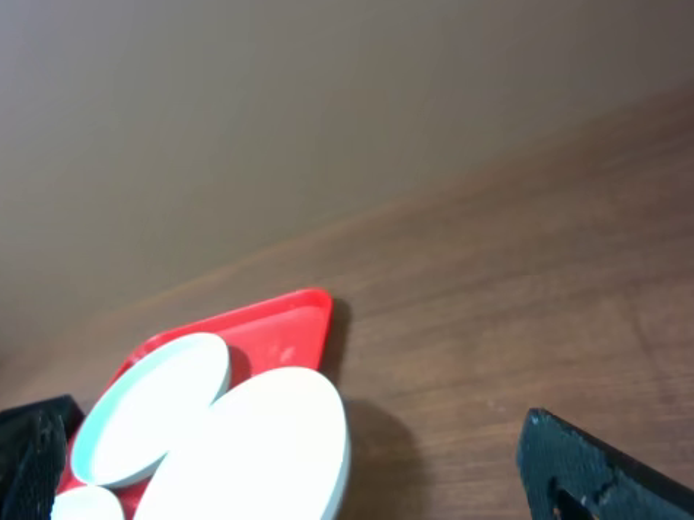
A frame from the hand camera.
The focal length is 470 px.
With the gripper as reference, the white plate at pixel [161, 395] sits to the left.
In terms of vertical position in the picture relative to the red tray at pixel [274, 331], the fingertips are further down.
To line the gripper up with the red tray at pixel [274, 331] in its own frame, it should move 20 millimetres left and 205 millimetres down.
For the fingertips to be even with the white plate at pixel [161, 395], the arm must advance 323 millimetres.
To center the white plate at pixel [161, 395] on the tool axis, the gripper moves 141 millimetres left and 272 millimetres down.
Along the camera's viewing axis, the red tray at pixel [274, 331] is 493 millimetres out.
